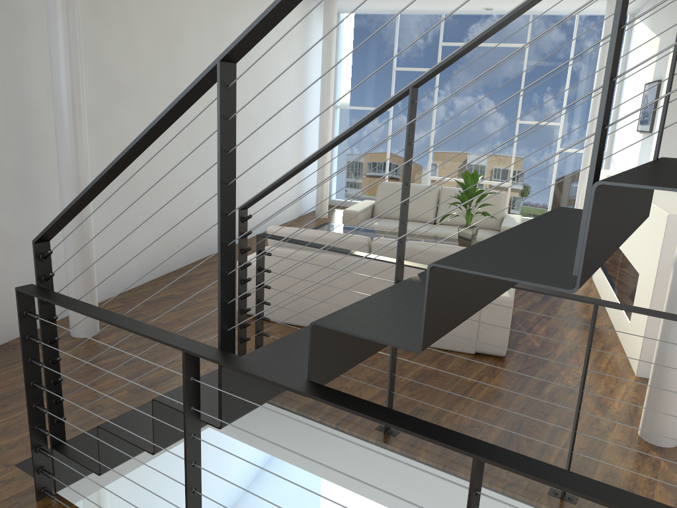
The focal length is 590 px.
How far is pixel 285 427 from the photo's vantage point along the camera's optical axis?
8.41 feet

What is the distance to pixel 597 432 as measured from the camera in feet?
8.02

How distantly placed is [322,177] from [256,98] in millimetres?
1563

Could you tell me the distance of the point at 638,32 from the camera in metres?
6.01

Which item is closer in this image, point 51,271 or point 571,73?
point 51,271

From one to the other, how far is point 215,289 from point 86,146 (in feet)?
4.68

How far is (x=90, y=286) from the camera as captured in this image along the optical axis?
310 cm

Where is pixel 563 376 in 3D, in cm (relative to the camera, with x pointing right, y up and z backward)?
(114, -54, -297)

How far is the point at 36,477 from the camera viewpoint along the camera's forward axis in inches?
72.3

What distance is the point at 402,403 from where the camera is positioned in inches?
103

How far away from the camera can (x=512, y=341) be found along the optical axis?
11.1 feet

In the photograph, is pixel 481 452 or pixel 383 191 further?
pixel 383 191

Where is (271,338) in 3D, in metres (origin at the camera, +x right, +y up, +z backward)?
(-0.37, -0.39, -3.25)

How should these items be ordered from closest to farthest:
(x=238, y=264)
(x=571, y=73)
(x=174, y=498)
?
(x=238, y=264) → (x=174, y=498) → (x=571, y=73)

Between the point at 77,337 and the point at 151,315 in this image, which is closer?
the point at 77,337

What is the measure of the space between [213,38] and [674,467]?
417 cm

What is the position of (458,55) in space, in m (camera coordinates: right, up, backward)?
(0.37, 0.66, -1.80)

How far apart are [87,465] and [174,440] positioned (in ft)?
1.22

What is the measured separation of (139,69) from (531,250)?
11.0 ft

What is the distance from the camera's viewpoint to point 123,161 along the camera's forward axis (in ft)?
4.70

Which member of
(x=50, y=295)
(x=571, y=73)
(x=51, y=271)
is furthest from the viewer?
(x=571, y=73)

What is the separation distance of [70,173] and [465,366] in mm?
2213

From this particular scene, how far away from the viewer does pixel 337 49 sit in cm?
740
